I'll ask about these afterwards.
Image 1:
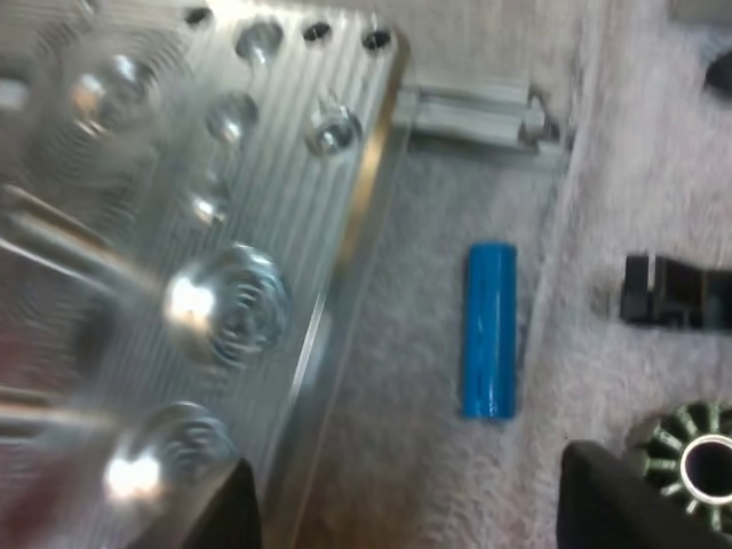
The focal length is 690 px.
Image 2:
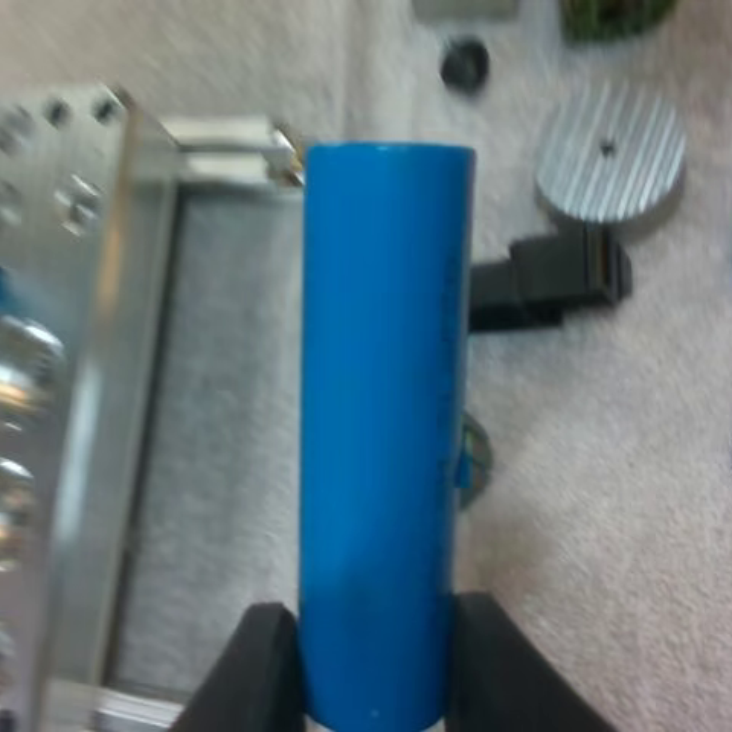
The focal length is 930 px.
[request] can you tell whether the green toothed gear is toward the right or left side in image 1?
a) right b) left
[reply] a
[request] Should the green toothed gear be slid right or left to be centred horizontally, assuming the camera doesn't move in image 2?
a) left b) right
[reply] a
